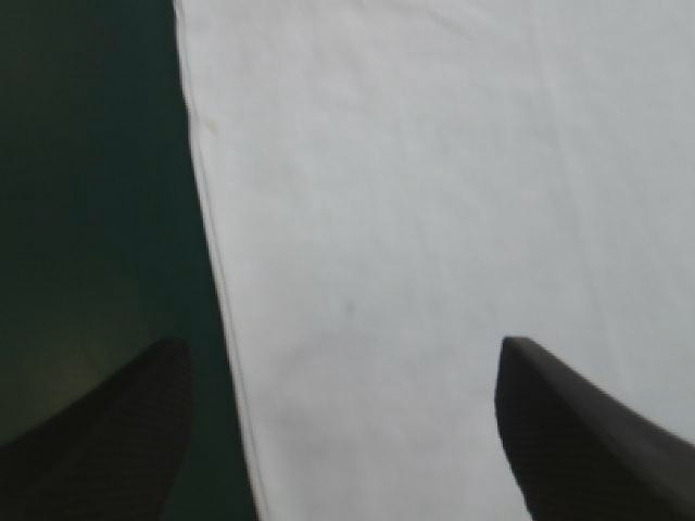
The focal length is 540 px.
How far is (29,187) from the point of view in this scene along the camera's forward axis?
0.227 m

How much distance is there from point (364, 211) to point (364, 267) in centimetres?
2.5

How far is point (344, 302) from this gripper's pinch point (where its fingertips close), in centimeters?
10.8

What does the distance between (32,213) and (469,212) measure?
186mm

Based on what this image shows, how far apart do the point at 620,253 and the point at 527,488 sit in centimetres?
16.6

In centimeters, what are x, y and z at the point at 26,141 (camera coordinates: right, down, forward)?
(-13.3, -3.9, 22.8)

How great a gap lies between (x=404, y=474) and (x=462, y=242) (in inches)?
3.98

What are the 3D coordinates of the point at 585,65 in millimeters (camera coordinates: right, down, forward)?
(111, -77, 248)

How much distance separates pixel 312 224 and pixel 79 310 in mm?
102

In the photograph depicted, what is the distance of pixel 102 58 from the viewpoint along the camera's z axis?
23.3cm

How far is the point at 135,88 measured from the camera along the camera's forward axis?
233mm

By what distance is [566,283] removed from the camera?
23.7 centimetres

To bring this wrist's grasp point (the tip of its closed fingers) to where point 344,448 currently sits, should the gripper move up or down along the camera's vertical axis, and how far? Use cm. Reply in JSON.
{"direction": "down", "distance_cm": 5.7}

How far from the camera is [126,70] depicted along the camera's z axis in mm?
233

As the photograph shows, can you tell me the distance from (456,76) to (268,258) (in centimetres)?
11.7

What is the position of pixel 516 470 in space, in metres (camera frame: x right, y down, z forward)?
(0.035, 0.048, 0.110)

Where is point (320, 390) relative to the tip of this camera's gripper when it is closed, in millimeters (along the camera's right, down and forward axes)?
(-11, 33, 101)

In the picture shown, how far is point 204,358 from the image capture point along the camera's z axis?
22.6 cm

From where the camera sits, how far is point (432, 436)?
0.746 feet

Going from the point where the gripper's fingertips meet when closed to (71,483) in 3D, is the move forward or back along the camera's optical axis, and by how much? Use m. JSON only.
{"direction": "back", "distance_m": 0.050}

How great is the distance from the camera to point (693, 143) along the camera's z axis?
24.8cm

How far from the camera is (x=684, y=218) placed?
0.244m
